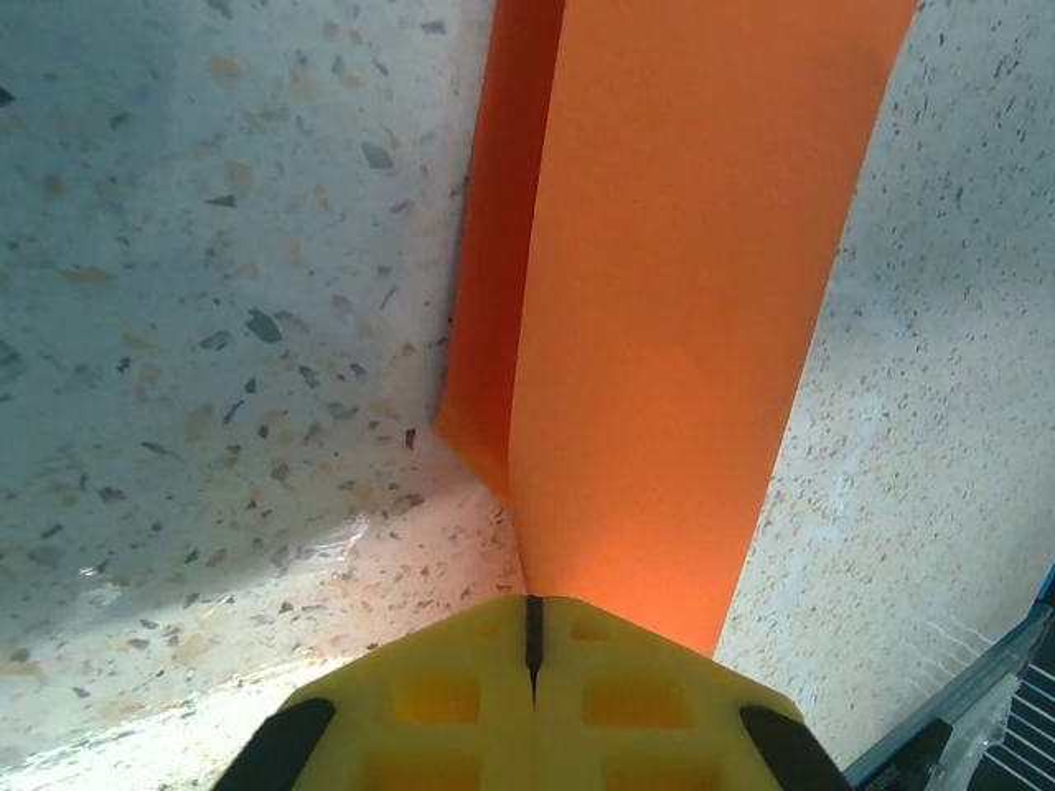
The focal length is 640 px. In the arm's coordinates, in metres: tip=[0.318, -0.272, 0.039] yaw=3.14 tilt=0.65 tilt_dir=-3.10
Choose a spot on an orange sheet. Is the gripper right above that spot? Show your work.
Orange sheet: at (638, 292)
Going straight down, the gripper lands at: (441, 534)
Offset right in the picture ≈ 0.043 m
Offset up in the picture ≈ 0.037 m
Picture right, in the arm's axes = (cos(yaw), sin(yaw)) = (cos(3.14), sin(3.14)) = (-1.000, 0.002)
Picture up, in the arm's axes = (-sin(yaw), cos(yaw)) = (-0.002, -1.000)
Move = offset right * picture right + offset up * picture up = 0.043 * (-1.000, 0.002) + 0.037 * (-0.002, -1.000) = (-0.043, -0.037) m
Goal = tip + move = (0.318, -0.272) + (-0.043, -0.037) = (0.275, -0.309) m
Length of the move = sqrt((-0.043)^2 + (-0.037)^2) = 0.057 m
Lined up (within 0.02 m)? 0.057 >= 0.02, so no
